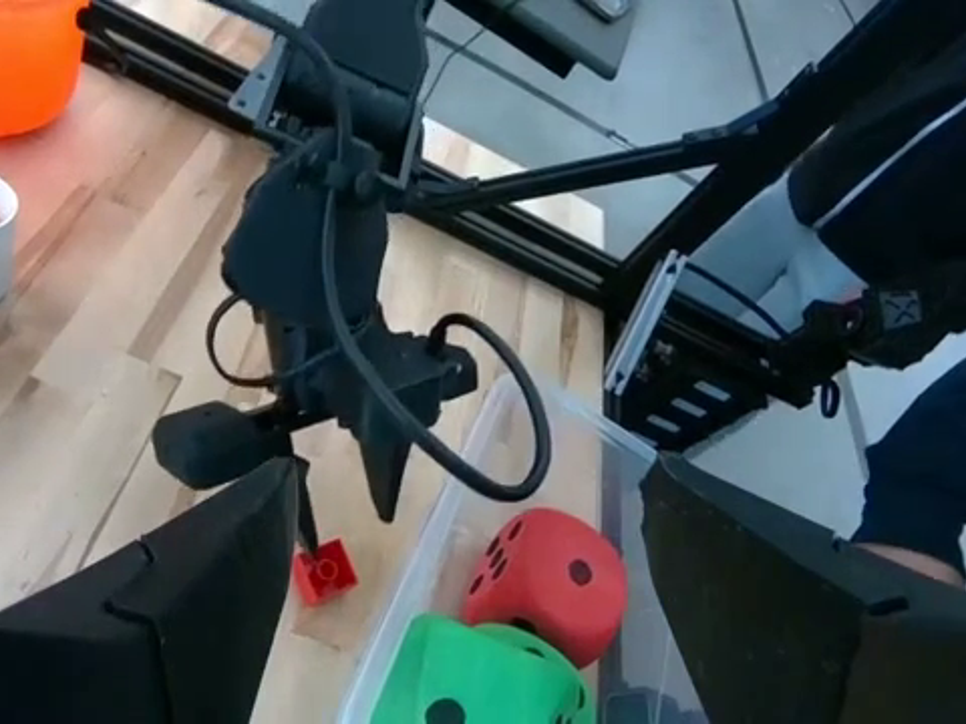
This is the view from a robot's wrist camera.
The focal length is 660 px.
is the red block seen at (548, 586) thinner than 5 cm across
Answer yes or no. No.
